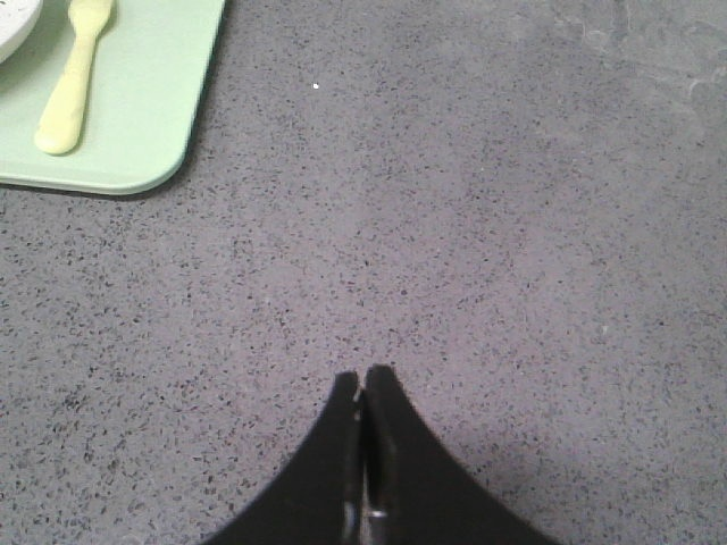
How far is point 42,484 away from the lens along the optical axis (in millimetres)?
231

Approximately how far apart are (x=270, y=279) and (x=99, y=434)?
106 millimetres

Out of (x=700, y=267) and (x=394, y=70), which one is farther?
(x=394, y=70)

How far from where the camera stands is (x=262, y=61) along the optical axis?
0.39m

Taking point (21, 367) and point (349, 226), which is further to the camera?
point (349, 226)

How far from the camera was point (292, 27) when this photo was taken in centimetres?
41.0

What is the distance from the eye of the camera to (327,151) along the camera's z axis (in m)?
0.35

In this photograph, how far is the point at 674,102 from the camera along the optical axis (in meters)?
0.42

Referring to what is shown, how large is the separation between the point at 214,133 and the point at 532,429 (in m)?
0.25

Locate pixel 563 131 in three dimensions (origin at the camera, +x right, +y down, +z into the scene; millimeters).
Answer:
(141, -89, 390)

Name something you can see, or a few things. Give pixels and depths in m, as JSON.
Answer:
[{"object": "fork", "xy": [70, 77], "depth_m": 0.348}]

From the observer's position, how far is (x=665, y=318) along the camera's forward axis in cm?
31.7

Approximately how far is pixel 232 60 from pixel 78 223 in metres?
0.16

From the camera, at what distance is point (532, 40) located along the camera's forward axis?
1.448 feet

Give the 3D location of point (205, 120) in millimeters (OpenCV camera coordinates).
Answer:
(-97, -86, 350)

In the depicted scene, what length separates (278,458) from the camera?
0.25m

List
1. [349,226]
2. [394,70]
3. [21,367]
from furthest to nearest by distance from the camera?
[394,70], [349,226], [21,367]

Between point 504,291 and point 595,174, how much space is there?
0.396ft
